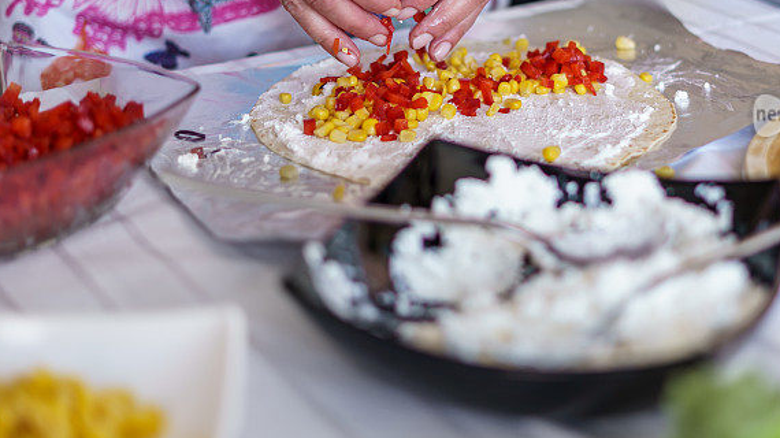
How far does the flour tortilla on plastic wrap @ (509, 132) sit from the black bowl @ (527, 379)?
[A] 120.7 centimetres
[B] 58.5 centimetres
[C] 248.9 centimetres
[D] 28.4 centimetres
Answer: [D]
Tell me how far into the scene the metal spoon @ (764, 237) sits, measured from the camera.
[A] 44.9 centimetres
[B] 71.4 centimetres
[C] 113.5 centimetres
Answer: [B]
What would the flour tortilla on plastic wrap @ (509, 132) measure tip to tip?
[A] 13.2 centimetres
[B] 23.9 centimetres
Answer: [B]
